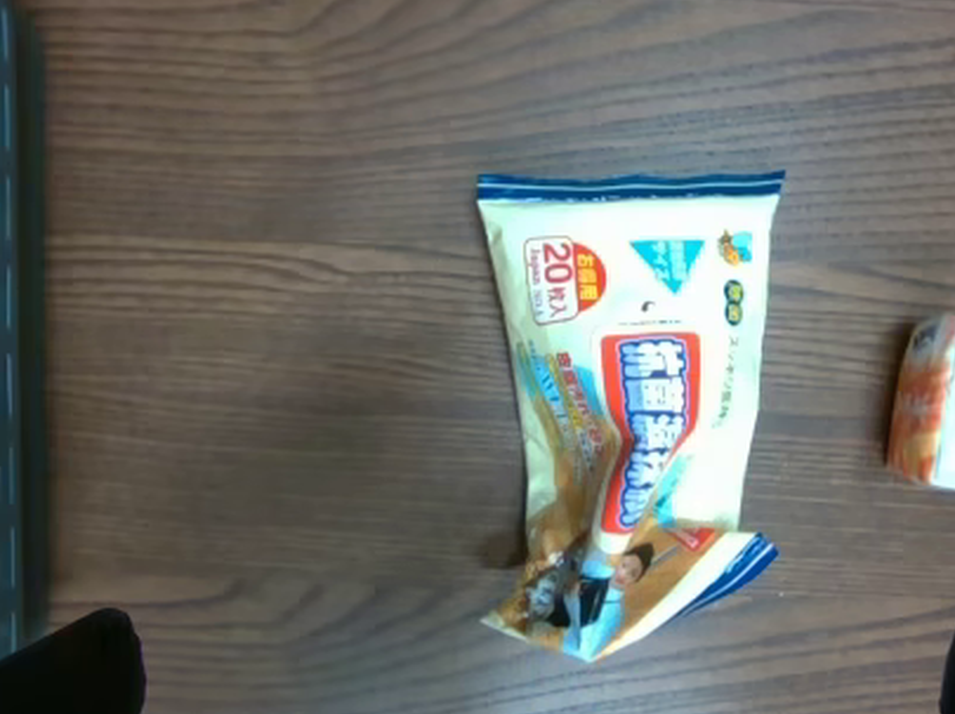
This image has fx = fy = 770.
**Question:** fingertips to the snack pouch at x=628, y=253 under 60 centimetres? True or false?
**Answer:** true

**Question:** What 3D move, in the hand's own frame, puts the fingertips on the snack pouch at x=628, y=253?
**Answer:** right by 4.3 centimetres, down by 2.2 centimetres, forward by 24.8 centimetres

